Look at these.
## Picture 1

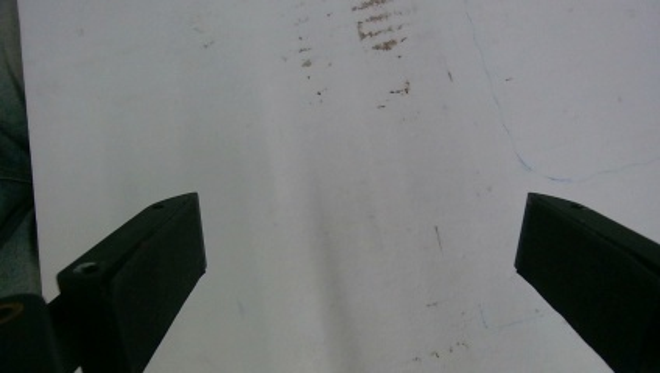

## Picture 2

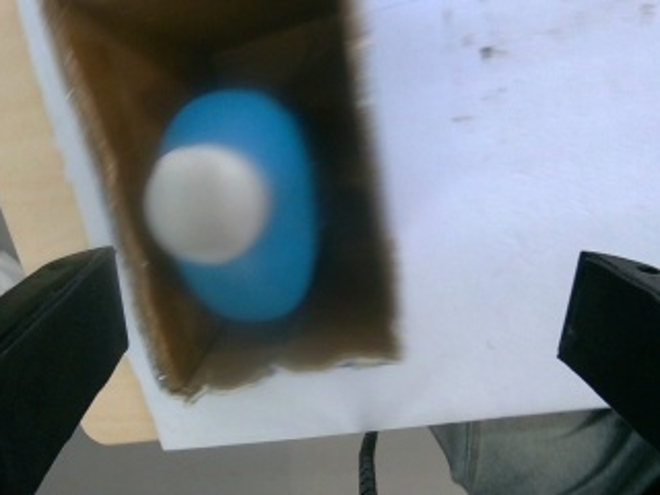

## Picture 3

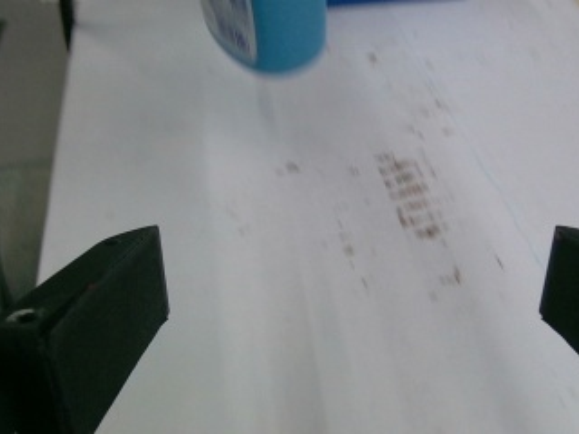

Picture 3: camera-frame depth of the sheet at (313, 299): 22.9cm
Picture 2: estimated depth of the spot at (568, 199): 30.2cm
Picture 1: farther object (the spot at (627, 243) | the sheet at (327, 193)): the sheet at (327, 193)
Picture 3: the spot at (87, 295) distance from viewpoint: 6.7cm
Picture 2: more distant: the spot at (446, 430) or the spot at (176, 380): the spot at (446, 430)
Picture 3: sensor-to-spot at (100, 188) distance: 27.4cm
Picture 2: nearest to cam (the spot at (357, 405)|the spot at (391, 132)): the spot at (391, 132)
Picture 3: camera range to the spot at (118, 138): 29.8cm
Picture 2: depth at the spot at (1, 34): 31.1cm
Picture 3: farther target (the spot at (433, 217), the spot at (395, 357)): the spot at (433, 217)
